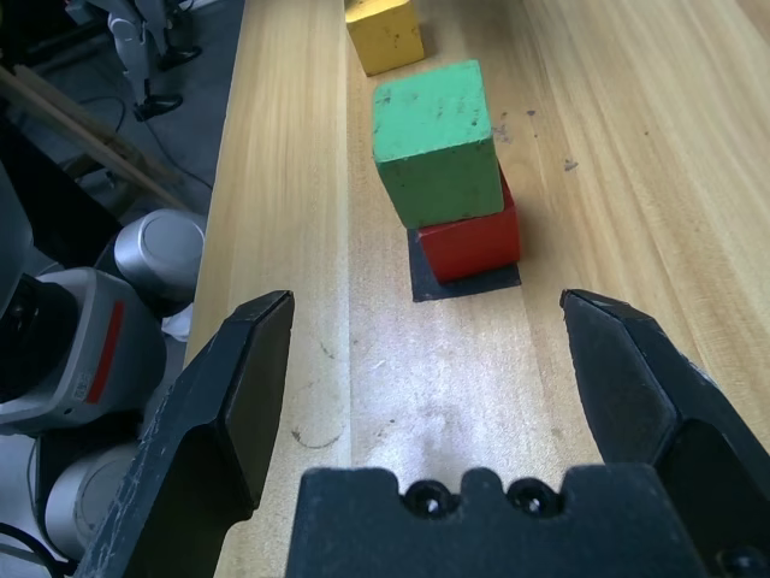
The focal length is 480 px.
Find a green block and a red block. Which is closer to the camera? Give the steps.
Green block: pixel (434, 145), depth ~ 15.6 cm
Red block: pixel (466, 247), depth ~ 20.1 cm
Compare the depths: 15.6 < 20.1
Answer: green block
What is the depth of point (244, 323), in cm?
10.0
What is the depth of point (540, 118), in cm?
25.3
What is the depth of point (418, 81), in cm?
17.3
